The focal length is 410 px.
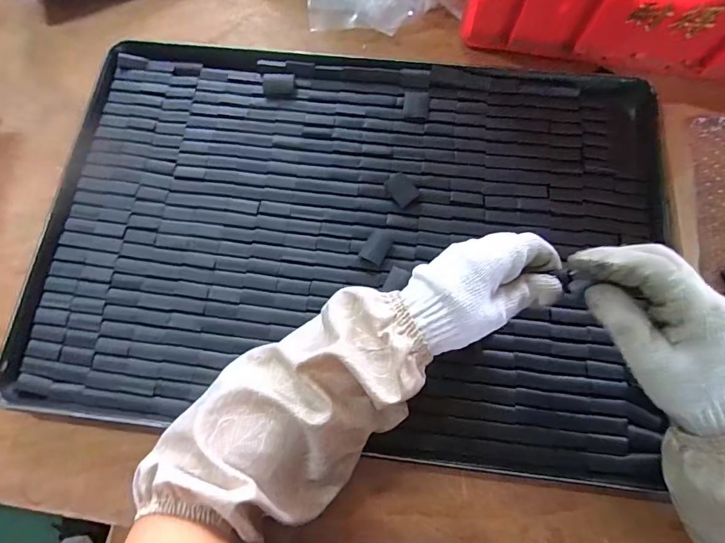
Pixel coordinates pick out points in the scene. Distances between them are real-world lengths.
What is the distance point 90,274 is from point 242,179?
16.9cm

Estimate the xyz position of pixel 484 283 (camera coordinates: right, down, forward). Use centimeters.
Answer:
(8.6, 0.8, 28.6)

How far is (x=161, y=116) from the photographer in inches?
17.17

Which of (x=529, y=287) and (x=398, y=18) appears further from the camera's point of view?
(x=398, y=18)

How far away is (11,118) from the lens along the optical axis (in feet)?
1.505

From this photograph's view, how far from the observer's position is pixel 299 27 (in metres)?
0.480

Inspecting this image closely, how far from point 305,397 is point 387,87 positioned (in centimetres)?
33.0

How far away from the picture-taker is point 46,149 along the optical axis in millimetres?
455

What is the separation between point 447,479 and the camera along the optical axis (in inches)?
13.77

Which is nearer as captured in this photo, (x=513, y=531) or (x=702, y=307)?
(x=702, y=307)

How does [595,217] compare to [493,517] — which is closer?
[493,517]

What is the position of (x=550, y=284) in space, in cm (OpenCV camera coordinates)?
(13.9, 1.0, 30.0)

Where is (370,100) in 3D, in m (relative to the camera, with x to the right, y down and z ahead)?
(0.008, -0.184, 0.437)

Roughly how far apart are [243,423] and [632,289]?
0.922ft

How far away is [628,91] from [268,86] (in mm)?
386

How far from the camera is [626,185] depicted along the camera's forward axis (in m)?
0.401

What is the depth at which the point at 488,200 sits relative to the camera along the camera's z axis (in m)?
0.400

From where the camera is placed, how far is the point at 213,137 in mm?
428

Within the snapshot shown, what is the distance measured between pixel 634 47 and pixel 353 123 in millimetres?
309

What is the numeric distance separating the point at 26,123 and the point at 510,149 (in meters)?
0.534

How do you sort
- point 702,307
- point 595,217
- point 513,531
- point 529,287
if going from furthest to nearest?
point 595,217
point 513,531
point 529,287
point 702,307

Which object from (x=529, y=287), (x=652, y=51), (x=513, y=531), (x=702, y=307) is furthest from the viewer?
(x=652, y=51)

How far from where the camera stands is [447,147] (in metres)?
0.419
